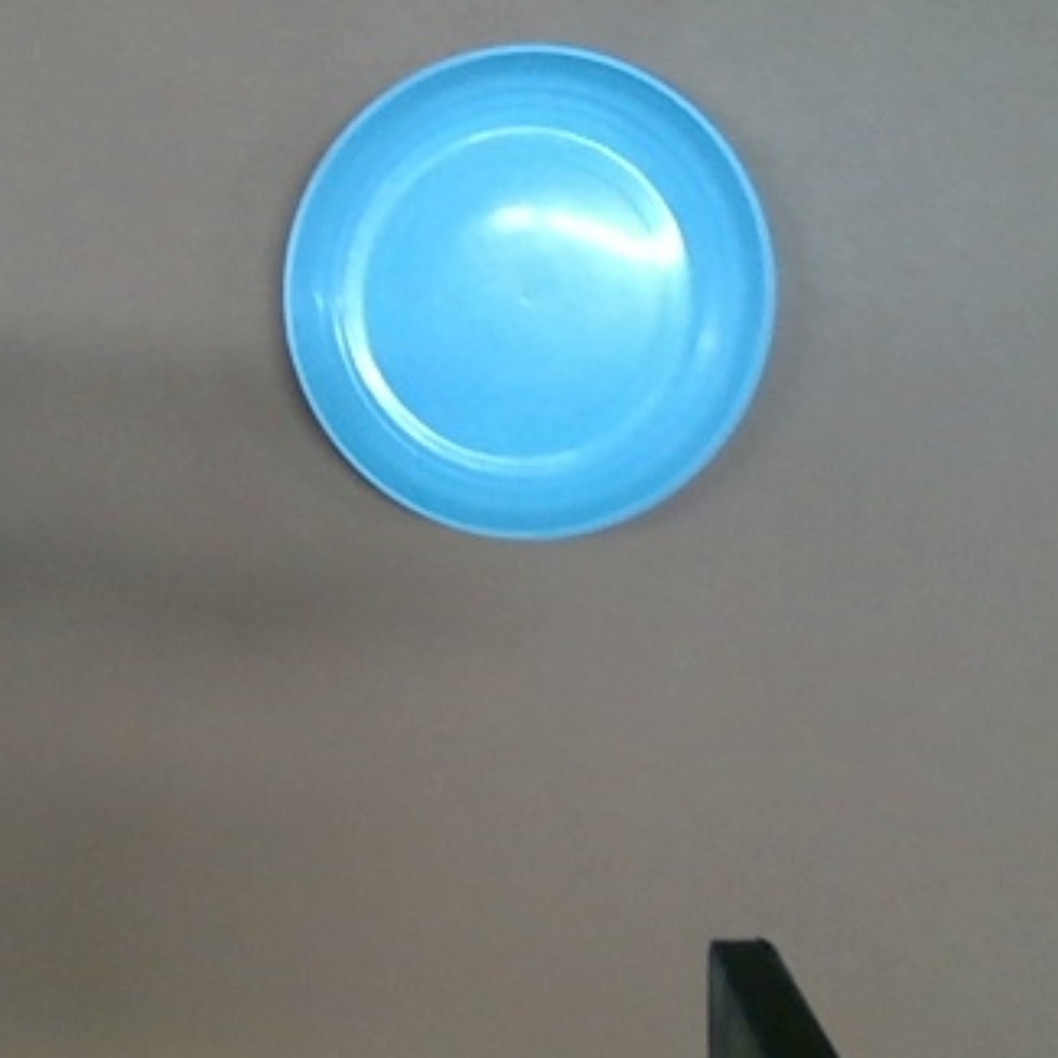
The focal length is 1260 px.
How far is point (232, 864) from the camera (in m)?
0.589
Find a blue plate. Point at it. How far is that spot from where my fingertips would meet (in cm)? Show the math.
Where the fingertips would meet: at (341, 961), depth ≈ 16.4 cm
Blue plate: at (529, 252), depth ≈ 52.4 cm
Ahead = object depth - fingertip depth = 52.4 - 16.4 = 36.0 cm
Right of the fingertips ≈ 5.4 cm
Down from the fingertips ≈ -16.4 cm
Total distance = √(ahead² + right² + down²) = √(36.0² + 5.4² + (-16.4)²) = 39.9 cm
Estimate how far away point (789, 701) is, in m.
0.558
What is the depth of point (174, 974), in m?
0.601
